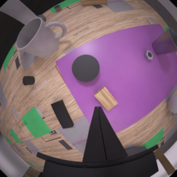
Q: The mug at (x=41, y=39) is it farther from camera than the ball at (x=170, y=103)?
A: Nope
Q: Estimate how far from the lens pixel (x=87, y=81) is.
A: 15.4 centimeters
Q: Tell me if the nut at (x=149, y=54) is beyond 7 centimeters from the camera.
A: Yep
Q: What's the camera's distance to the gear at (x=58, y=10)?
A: 14.5 centimeters
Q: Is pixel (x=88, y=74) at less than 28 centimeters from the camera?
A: Yep
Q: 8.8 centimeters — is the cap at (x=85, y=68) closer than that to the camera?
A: Nope
